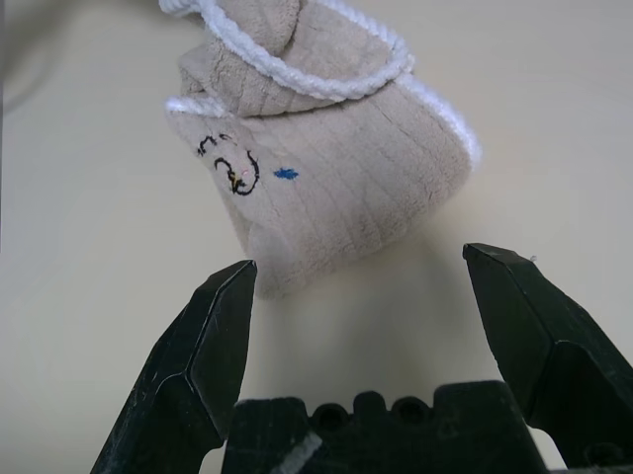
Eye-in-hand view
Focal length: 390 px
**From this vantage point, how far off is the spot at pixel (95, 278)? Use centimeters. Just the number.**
18.3

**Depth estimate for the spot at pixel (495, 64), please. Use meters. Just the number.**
0.241

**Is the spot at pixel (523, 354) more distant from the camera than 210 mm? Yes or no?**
no

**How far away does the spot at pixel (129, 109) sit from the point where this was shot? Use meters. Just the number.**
0.242

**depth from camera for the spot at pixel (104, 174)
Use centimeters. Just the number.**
21.5

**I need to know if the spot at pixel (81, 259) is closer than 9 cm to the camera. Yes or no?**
no

